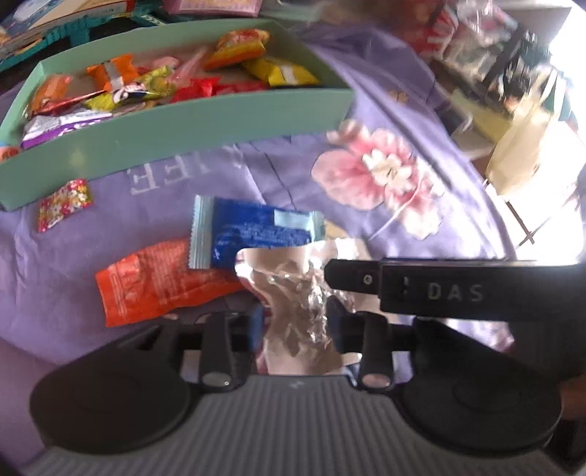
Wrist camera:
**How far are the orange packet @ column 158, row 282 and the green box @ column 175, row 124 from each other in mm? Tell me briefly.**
Around 129 mm, point to point.

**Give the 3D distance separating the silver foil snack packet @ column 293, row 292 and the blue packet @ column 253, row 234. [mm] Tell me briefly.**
They're about 50 mm apart.

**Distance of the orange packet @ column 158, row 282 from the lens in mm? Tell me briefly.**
Maybe 157 mm.

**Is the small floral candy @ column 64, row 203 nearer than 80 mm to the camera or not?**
Nope

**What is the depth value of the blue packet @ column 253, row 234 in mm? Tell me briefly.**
179 mm from the camera.

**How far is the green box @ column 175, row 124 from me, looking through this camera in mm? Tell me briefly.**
Looks like 197 mm.

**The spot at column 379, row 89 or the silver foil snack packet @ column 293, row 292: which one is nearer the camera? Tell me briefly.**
The silver foil snack packet @ column 293, row 292 is closer to the camera.

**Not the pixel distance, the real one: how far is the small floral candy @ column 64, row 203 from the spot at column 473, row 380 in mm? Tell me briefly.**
269 mm or so.

